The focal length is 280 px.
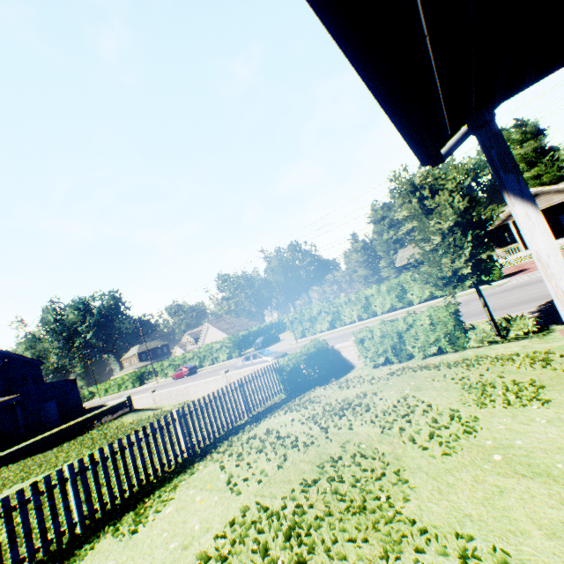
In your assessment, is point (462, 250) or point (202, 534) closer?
point (202, 534)

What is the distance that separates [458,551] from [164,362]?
5496cm

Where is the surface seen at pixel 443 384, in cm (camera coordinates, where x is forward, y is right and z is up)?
(685, 393, -249)

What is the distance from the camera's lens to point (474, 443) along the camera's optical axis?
4402 millimetres

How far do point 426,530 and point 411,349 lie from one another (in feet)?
29.1

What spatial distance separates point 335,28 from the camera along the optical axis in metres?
1.44

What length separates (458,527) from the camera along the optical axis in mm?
3154

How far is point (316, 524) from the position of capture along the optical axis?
328 cm

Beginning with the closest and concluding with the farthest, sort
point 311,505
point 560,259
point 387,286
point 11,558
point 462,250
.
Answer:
1. point 560,259
2. point 311,505
3. point 11,558
4. point 462,250
5. point 387,286

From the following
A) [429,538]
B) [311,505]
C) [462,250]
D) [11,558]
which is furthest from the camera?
[462,250]

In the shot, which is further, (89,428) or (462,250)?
(89,428)

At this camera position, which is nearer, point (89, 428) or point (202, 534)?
point (202, 534)

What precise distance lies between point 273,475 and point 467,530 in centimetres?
284

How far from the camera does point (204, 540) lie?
12.6ft

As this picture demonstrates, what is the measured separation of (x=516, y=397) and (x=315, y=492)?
428 cm

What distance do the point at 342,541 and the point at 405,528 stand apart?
0.78 m

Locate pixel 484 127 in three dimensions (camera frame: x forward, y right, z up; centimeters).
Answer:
(302, 217, 166)

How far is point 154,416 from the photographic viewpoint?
62.1 feet

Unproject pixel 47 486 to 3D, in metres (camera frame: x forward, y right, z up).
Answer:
(5.15, -4.29, -3.74)

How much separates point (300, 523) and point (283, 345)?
33214mm

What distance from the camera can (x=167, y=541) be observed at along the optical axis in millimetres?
4090

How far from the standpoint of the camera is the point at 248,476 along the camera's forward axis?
5.08 meters

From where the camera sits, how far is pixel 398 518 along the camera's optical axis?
350cm
